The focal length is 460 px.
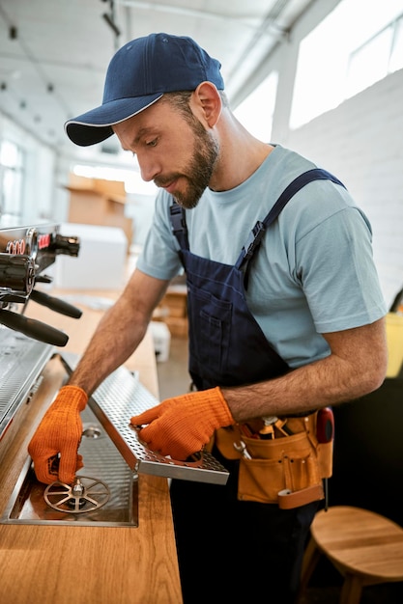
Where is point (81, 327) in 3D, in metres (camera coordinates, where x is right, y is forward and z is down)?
(-0.55, 2.12, 0.12)

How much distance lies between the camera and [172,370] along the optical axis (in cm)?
432

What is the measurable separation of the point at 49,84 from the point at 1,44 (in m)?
1.67

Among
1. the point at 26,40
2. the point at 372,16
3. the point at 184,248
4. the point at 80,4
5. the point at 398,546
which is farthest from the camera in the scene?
the point at 26,40

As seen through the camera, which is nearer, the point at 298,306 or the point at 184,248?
the point at 298,306

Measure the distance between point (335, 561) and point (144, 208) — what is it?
14.6 meters

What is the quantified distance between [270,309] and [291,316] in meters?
0.05

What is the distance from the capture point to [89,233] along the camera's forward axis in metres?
3.12

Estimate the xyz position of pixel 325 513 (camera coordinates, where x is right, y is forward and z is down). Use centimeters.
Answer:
(49, 182, 84)

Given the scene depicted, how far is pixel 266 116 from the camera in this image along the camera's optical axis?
643 centimetres

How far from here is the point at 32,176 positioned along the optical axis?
12758mm

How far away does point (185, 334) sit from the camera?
5531 millimetres

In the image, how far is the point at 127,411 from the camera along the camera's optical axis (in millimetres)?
1079

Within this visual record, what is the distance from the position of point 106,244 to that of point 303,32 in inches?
132

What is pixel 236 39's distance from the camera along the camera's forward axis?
17.8 ft

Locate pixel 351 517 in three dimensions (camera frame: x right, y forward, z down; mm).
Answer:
(593, 1822, 855)

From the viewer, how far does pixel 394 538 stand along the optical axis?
172cm

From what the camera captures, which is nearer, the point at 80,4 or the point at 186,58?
the point at 186,58

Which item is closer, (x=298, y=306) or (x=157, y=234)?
(x=298, y=306)

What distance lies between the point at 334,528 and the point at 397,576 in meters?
0.27

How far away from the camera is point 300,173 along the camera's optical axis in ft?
3.45

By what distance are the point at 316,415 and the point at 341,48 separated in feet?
13.2

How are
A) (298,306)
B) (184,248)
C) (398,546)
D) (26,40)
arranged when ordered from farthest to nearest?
1. (26,40)
2. (398,546)
3. (184,248)
4. (298,306)
